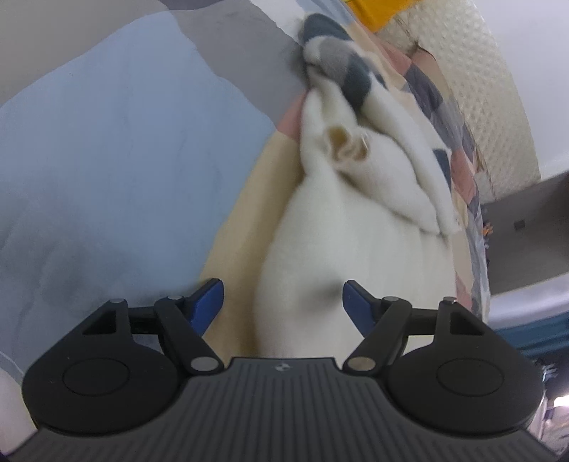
### Say how far pixel (100, 402) is from pixel (425, 93). (in centimetres) Use a full sentence.
Pixel (100, 402) and pixel (425, 93) sit about 100.8 cm from each other.

### Does pixel (480, 120) lie beyond 200 cm of the camera? Return a boolean.
False

### What's the camera depth reading for pixel (425, 93)? (in centimetres) Use a full sentence.
The distance between the lens and pixel (425, 93) is 75.8 cm.

### Compare the depth of pixel (87, 147) and pixel (100, 402). Which is farther? Use a full sentence.
Of the two, pixel (87, 147) and pixel (100, 402), the farther is pixel (87, 147).

### Pixel (234, 35) is how far from the camera? (in centimetres) Use a full sentence.
Pixel (234, 35) lies at roughly 22.4 cm from the camera.

### What distance is pixel (496, 180) from the camera at? (in centimetres) Use a full sentence.
The distance between the lens and pixel (496, 180) is 119.6 cm.

### How far into the scene is pixel (228, 11), counting from the camera? (in centimetres) Use a full sentence.
In this image, the depth of pixel (228, 11) is roughly 23.0 cm.

### how far apart pixel (480, 120) and pixel (234, 35)
(in centimetres) Use a full sentence.
Measured point to point, pixel (480, 120) and pixel (234, 35) are 131.8 cm apart.

